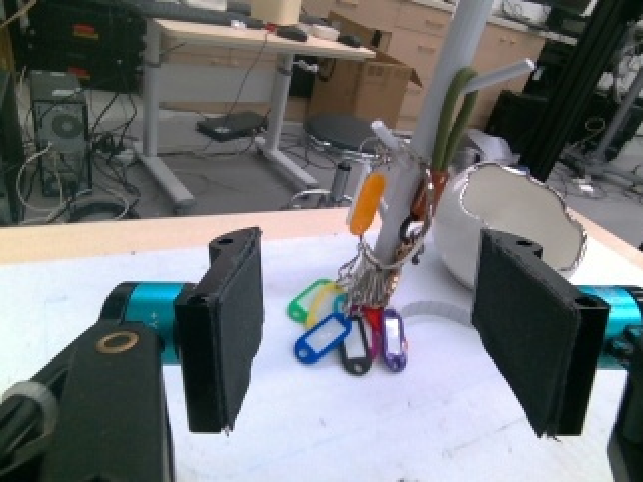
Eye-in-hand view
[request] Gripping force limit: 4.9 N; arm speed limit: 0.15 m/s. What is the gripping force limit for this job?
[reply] 4.9 N
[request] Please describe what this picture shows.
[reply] Two black gripper jaws face a bunch of colourful key tags hanging from a pale stand on a white tabletop, with a white bowl-like vessel nearby and a cluttered workspace behind.
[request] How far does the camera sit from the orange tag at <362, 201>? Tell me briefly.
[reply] The estimated depth of the orange tag at <362, 201> from the camera is 0.30 m.
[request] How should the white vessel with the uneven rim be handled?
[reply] Gently, with a light, steady grip.
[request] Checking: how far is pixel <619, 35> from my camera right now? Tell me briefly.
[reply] In this image, the depth of pixel <619, 35> is roughly 1.21 m.
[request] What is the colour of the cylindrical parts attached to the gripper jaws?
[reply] The cylindrical parts are teal blue.
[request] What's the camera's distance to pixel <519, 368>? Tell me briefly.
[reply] From where the picture was taken, pixel <519, 368> is about 0.08 m away.
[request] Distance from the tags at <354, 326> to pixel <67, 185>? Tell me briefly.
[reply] From pixel <67, 185> to the tags at <354, 326> it is 1.51 m.
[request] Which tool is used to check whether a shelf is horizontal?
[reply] A spirit level.
